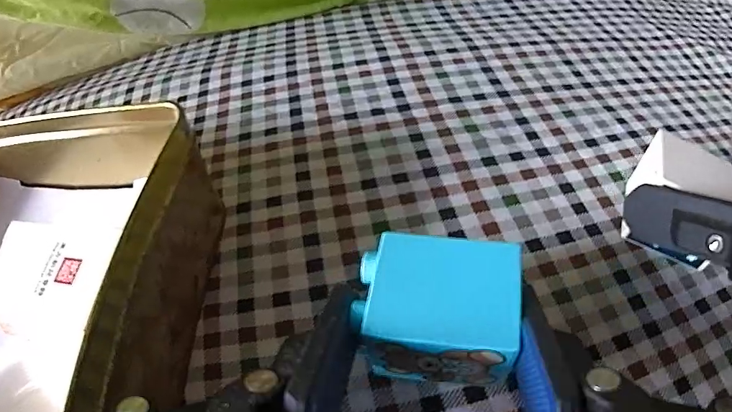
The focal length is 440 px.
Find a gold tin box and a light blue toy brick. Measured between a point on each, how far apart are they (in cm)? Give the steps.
Gold tin box: at (146, 312), depth ≈ 10.4 cm
Light blue toy brick: at (437, 315), depth ≈ 10.2 cm
Offset across the image ≈ 8.4 cm
Depth offset = 10.4 − 10.2 = 0.2 cm
Total distance = √(offset across the image² + depth offset²) = √(8.4² + 0.2²) = 8.4 cm
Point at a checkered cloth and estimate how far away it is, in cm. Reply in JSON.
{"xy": [494, 114], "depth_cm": 22.2}
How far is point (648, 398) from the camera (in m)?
0.069
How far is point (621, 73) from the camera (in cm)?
25.8
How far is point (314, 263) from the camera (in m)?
0.158
